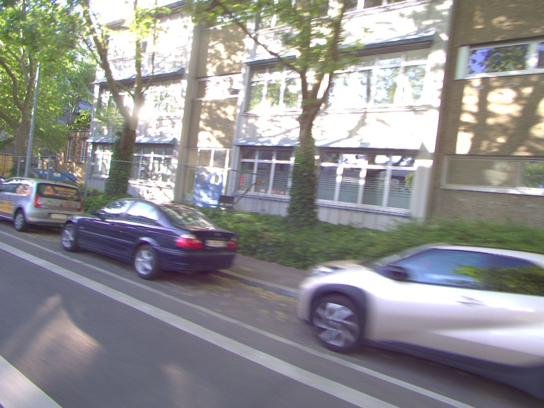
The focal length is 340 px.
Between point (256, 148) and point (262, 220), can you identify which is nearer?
point (262, 220)

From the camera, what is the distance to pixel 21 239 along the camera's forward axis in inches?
320

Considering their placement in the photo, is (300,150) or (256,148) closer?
(300,150)

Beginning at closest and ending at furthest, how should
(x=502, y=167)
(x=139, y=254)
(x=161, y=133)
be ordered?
1. (x=139, y=254)
2. (x=502, y=167)
3. (x=161, y=133)

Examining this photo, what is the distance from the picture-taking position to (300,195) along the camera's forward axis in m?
10.2

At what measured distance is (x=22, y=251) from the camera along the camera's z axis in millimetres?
6908

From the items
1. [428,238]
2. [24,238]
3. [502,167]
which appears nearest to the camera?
[428,238]

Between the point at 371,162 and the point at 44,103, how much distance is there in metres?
26.6

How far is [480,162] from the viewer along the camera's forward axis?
467 inches

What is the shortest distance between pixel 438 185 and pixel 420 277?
30.5ft

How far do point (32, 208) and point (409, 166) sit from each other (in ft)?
46.0

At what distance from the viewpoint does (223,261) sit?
21.4 feet

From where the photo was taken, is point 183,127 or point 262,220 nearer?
point 262,220

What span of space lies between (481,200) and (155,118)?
1695cm

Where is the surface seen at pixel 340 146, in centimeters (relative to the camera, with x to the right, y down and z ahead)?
(268, -213, 1298)

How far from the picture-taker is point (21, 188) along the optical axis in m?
9.67

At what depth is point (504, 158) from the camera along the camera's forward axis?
1113 centimetres

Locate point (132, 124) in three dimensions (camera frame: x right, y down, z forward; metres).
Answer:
(-6.44, -3.50, 15.79)

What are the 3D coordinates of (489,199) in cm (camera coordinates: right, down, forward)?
(730, -14, 1106)

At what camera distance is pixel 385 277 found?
12.6 feet

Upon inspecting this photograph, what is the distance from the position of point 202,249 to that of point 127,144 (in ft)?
36.5

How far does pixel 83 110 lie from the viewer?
52.3 metres

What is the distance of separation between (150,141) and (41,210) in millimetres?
10425
